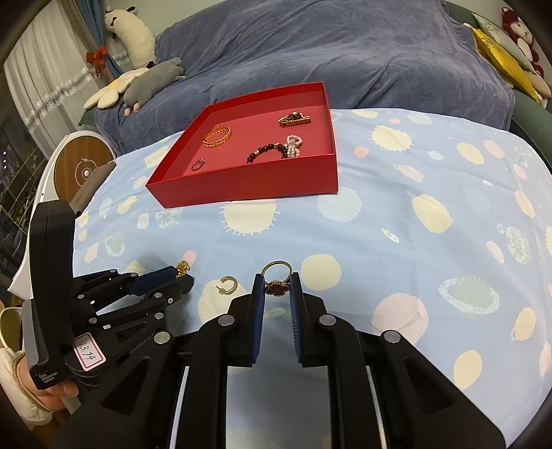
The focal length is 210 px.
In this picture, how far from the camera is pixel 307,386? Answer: 0.120 metres
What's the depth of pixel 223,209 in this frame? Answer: 0.243 metres
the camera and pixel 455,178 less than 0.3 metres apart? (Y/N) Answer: Y
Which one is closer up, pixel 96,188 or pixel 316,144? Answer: pixel 316,144
